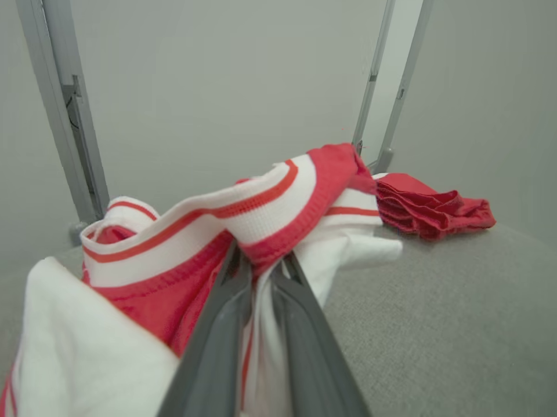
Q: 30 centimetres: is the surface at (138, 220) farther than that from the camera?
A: No.
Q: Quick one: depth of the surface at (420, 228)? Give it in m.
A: 0.357 metres.
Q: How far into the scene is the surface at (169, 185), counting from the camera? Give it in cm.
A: 67.5 centimetres.
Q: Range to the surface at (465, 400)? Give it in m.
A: 0.198 metres.
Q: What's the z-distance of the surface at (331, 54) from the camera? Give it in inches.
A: 35.8 inches.
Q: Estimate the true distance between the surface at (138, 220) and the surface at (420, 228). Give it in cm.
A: 32.7 centimetres.
